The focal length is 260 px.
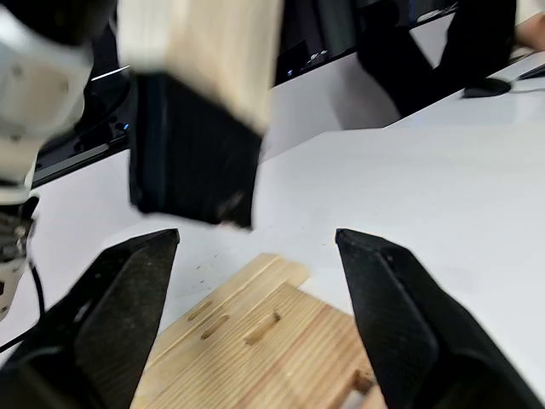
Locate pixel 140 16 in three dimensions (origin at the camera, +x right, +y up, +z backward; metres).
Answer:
(-0.037, 0.060, -0.076)

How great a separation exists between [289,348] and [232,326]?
6.5 centimetres

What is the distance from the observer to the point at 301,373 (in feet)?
0.56

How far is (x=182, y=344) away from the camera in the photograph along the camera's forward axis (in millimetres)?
237

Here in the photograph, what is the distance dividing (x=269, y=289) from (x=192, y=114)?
0.678 ft

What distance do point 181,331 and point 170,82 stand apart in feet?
0.77

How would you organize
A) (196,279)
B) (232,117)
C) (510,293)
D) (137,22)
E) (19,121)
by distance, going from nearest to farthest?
(137,22), (232,117), (19,121), (510,293), (196,279)

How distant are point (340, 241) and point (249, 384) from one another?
0.14 metres

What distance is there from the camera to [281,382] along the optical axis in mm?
171

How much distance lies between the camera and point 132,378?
0.07m

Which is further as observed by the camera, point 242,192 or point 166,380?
point 166,380

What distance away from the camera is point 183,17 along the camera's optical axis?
0.261 feet

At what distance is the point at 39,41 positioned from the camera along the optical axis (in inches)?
4.74

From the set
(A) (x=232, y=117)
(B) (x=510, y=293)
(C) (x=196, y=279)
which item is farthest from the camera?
(C) (x=196, y=279)

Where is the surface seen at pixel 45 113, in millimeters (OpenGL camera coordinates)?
(-129, 62, -150)

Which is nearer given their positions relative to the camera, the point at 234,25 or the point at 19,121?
the point at 234,25

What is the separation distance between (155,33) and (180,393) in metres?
0.22

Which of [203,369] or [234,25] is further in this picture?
[203,369]

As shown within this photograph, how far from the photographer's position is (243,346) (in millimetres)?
210

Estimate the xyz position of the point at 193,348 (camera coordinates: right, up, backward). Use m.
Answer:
(-0.064, -0.113, -0.227)

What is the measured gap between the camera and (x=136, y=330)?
0.07 metres

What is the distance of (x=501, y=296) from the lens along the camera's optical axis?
195mm
